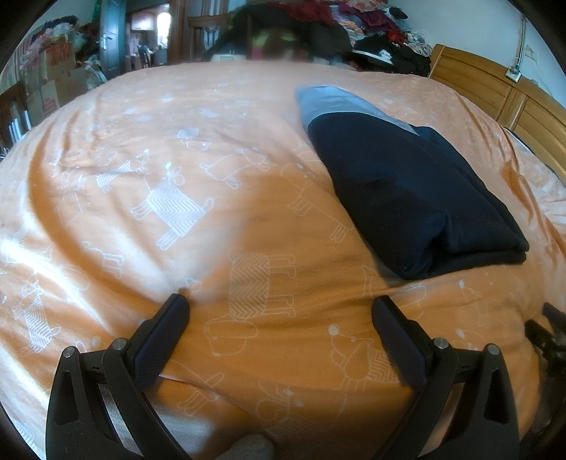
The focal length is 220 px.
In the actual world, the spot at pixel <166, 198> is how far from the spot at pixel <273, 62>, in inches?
approximately 41.0 in
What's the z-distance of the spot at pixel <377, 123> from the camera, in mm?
approximately 216 mm
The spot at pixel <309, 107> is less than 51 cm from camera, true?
yes
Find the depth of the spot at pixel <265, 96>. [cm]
approximately 32.7 cm
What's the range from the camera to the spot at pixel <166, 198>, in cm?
approximately 11.8 cm
